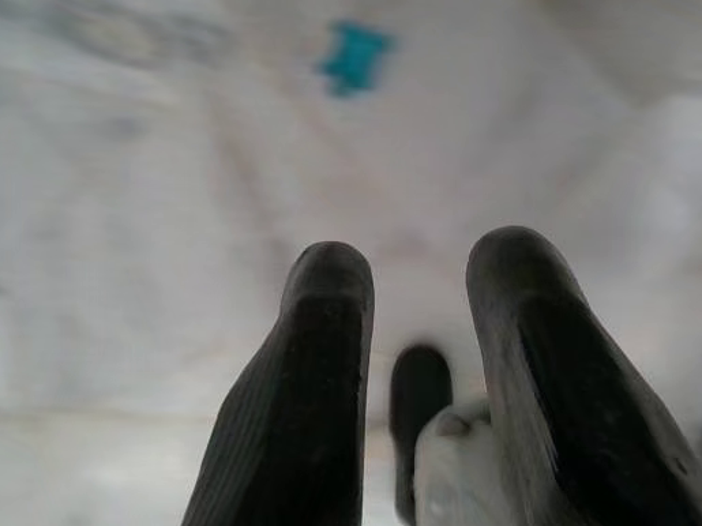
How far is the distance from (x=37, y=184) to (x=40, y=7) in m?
0.236

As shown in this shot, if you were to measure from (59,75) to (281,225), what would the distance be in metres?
0.367

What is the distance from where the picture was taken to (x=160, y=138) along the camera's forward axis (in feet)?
2.289

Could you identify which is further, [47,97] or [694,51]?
[47,97]

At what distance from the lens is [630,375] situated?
70mm

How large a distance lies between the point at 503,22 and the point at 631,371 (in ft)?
2.217

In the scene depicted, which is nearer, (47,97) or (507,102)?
(507,102)

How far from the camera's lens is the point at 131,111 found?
707mm

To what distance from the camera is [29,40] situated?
736 millimetres

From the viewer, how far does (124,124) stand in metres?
0.708

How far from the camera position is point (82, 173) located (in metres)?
0.717

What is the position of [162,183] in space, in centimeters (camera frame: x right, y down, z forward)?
(-23.2, -9.9, 69.4)

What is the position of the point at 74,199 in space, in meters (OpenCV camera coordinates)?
(-0.350, -0.081, 0.717)

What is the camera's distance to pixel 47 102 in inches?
28.68

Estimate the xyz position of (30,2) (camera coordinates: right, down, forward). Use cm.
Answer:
(-42.2, -34.5, 73.8)

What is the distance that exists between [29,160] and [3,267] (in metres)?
0.142

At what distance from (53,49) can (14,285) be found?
0.309 metres

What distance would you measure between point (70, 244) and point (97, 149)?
12.5 cm

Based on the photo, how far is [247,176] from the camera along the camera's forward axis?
0.666m

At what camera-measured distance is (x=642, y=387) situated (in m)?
0.070
